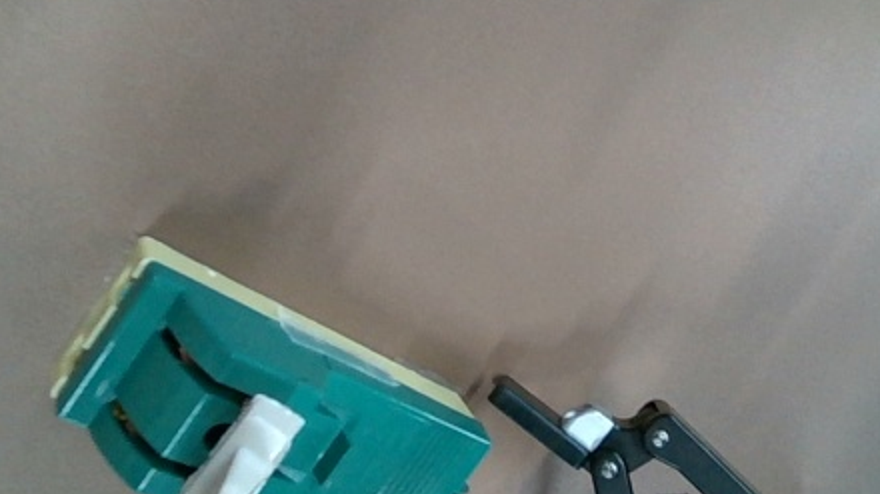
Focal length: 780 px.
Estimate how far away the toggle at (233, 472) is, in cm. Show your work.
Physical size ≈ 1.3 cm
Edges: (211, 455), (260, 493)
Size in pixels = √((260 - 211)² + (493 - 455)²) = 62 px
Distance from the camera = focal length · physical size / size in pixels = 780 · 1.3 / 62 = 16.4 cm
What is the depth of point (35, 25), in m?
0.176
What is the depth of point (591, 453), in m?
0.255
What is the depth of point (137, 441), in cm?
18.2
